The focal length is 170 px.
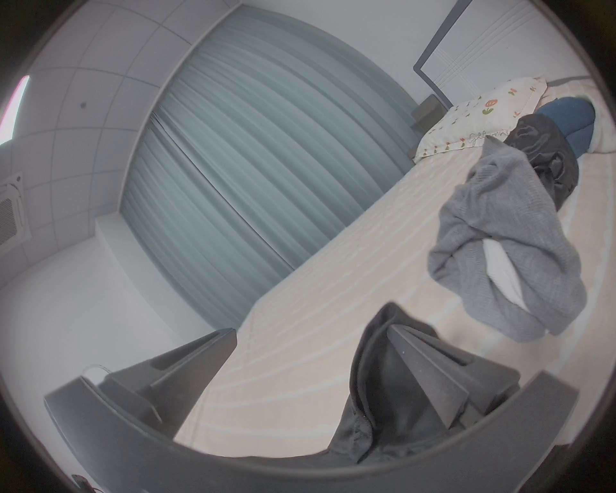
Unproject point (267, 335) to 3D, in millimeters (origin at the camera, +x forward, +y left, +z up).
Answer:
(577, 154, -340)

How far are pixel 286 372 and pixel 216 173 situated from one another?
158.6 centimetres

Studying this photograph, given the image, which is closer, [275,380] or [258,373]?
[275,380]

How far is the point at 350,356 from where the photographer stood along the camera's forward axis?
9.51 inches

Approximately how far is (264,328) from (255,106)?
158.5cm

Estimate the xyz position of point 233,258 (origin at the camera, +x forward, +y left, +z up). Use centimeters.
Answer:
(159.3, 75.0, -12.5)

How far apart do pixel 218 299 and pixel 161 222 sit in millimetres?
1179

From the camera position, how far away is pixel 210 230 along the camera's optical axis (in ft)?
5.011

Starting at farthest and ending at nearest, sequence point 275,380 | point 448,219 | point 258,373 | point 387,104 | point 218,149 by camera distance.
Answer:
point 218,149 > point 387,104 > point 258,373 > point 275,380 > point 448,219

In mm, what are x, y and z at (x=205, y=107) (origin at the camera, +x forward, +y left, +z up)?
(1115, 957, 1307)

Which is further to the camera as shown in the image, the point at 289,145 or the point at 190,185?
the point at 190,185

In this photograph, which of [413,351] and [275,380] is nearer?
[413,351]

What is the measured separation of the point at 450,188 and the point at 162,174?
7.700ft

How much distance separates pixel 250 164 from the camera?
125.7 cm

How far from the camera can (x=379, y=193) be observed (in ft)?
3.887

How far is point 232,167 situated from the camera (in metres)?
1.284

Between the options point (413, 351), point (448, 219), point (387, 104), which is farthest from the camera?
point (387, 104)

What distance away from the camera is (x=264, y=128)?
114.2 centimetres

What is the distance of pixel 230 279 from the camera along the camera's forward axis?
1.689m

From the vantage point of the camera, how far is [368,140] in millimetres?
1076

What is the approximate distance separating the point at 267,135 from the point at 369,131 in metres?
0.799

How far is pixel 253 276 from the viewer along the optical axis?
5.291 ft

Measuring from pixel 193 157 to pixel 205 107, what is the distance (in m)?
0.497
